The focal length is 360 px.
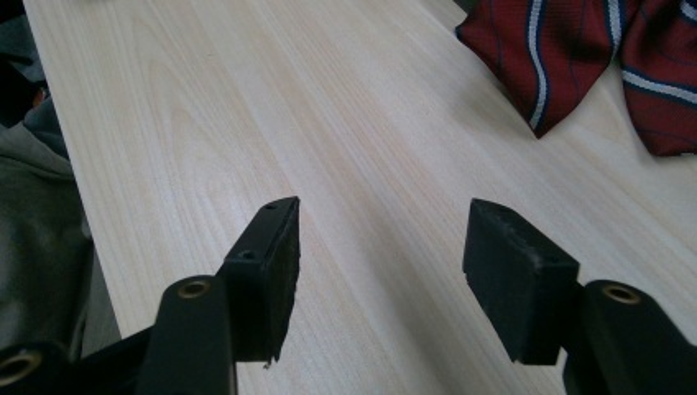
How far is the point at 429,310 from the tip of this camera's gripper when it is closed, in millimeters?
58

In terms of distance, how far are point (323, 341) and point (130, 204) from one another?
0.13 meters

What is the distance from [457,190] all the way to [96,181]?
0.19m

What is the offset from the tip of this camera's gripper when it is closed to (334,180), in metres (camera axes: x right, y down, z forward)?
(-0.015, -0.015, 0.059)

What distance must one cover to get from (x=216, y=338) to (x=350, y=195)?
0.12 m

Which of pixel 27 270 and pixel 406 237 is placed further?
pixel 27 270

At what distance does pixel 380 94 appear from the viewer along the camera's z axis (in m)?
0.18

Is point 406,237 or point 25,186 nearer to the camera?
point 406,237

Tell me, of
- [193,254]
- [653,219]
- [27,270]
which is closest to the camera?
[653,219]

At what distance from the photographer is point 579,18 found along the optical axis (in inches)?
5.75

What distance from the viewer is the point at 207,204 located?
181 millimetres

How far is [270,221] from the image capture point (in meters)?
0.09

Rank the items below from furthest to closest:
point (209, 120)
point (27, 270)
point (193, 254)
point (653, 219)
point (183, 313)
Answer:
point (27, 270) > point (209, 120) > point (193, 254) > point (653, 219) > point (183, 313)

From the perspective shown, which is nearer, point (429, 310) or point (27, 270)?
point (429, 310)

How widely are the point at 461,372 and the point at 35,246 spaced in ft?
0.88

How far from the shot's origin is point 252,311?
71mm

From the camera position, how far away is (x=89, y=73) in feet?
0.74

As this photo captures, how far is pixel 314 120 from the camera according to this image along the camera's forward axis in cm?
18.3

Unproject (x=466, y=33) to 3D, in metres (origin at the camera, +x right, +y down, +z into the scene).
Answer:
(0.047, -0.066, 0.143)

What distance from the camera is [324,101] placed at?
0.19 meters

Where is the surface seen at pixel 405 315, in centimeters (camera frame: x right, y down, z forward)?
(2.4, 4.9, 14.8)

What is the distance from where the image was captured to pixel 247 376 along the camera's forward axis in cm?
15.2

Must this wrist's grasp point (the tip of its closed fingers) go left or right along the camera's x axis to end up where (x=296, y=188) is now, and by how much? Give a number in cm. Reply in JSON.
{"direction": "left", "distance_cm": 3.4}

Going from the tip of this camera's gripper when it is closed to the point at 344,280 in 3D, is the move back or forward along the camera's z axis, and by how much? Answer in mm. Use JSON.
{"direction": "forward", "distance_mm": 44}

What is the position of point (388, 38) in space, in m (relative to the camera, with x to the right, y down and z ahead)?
(0.022, -0.084, 0.190)

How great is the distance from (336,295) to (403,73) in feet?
0.37

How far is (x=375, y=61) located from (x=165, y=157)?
125 mm
